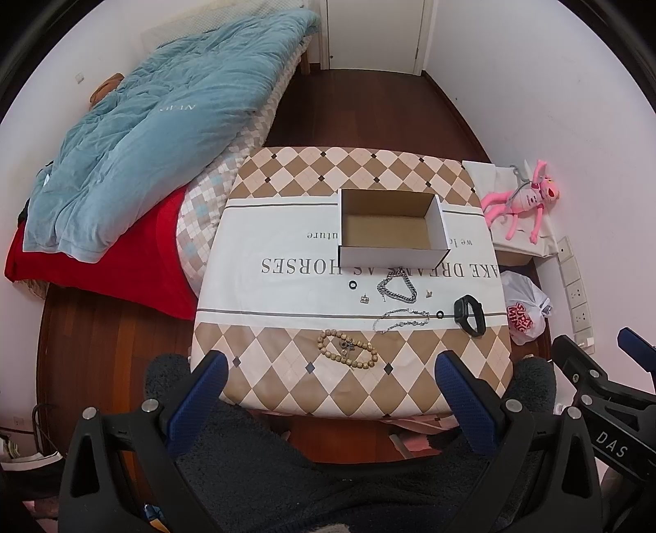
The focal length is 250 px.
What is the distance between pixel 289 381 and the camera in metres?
0.355

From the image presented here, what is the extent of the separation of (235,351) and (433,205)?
42.4cm

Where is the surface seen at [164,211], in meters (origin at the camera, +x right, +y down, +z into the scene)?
(-0.337, -0.136, 0.420)

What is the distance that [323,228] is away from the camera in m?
0.461

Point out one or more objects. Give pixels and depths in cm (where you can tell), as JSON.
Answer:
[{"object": "blue duvet", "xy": [144, 135], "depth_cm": 36.1}, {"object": "thick silver chain", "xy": [397, 287]}, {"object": "open white cardboard box", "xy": [390, 250], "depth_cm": 36.9}, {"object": "wooden bead bracelet", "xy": [347, 351]}, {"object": "black wristband", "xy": [470, 315], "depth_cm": 38.8}, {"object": "cloth-covered table", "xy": [287, 287], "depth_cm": 41.7}]

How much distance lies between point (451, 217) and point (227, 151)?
0.553 meters

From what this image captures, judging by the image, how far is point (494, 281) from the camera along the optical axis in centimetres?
41.3

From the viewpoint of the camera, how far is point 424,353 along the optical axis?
0.368 m

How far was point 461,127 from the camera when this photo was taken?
1282 mm

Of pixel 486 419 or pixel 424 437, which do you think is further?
pixel 424 437

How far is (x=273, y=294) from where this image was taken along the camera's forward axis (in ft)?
1.352

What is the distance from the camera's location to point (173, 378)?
1.087 ft

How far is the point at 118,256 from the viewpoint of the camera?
0.439m

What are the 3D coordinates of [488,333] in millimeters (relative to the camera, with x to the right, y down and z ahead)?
(281, 98, 375)

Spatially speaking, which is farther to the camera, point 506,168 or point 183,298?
point 506,168

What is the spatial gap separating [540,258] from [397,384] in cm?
90.7

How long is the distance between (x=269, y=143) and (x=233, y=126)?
0.813 m

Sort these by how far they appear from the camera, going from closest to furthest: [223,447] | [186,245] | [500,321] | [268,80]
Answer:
[223,447], [500,321], [186,245], [268,80]
